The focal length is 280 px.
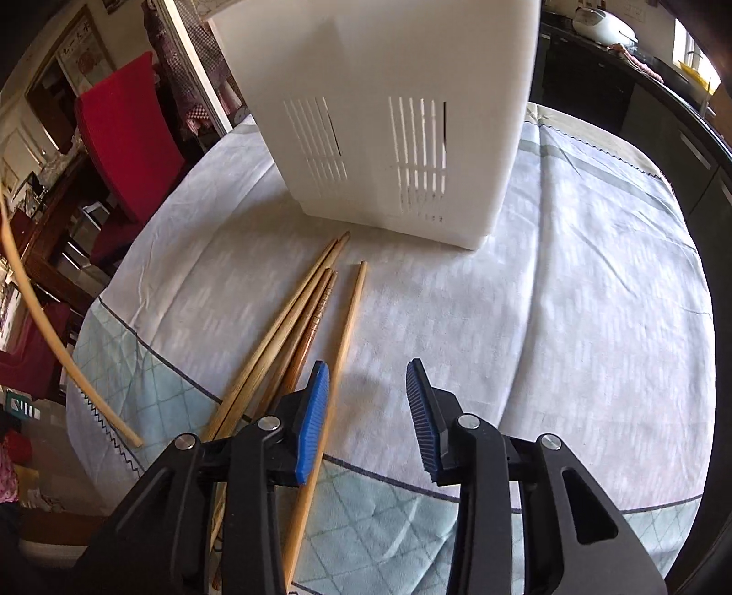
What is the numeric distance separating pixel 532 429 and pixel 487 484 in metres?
0.086

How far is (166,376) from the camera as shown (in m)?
0.160

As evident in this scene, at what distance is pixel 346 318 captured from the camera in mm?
155

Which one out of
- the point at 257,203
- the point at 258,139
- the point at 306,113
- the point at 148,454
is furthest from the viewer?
the point at 258,139

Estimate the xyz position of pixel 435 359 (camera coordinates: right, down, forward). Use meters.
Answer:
(0.037, 0.029, 0.141)

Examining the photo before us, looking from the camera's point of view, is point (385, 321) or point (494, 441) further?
point (385, 321)

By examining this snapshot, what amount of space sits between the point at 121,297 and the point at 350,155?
0.262 m

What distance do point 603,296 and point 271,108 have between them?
0.227 meters

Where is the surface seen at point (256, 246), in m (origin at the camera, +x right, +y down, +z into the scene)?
(-0.080, -0.041, 0.198)

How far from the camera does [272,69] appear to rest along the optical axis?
91 millimetres

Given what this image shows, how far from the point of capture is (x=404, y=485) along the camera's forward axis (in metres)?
0.114

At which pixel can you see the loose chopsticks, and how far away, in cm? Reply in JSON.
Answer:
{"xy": [297, 330], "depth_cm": 15.8}

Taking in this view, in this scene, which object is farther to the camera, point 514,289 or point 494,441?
point 514,289

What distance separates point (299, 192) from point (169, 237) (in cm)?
16.3

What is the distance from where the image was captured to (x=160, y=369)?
0.538 ft

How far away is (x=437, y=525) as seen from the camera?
10.2cm

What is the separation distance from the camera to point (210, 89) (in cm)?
55.5

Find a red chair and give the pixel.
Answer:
[132, 133]

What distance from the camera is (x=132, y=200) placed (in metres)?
0.676
